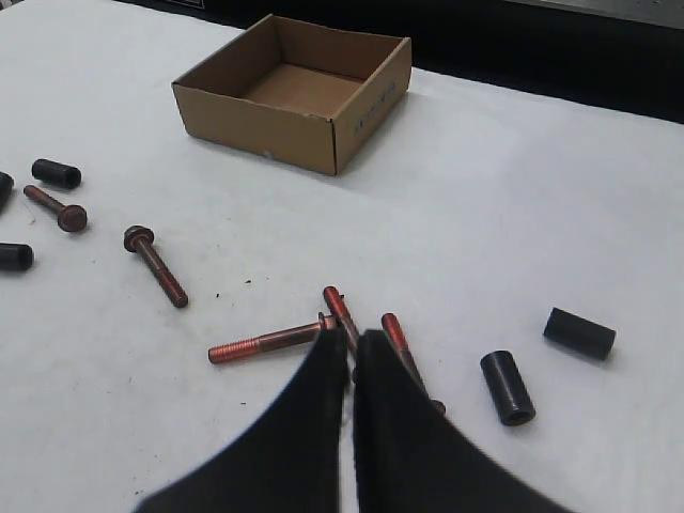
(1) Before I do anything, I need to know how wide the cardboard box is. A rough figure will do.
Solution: 18 centimetres
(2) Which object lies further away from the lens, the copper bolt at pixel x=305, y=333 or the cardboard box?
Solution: the cardboard box
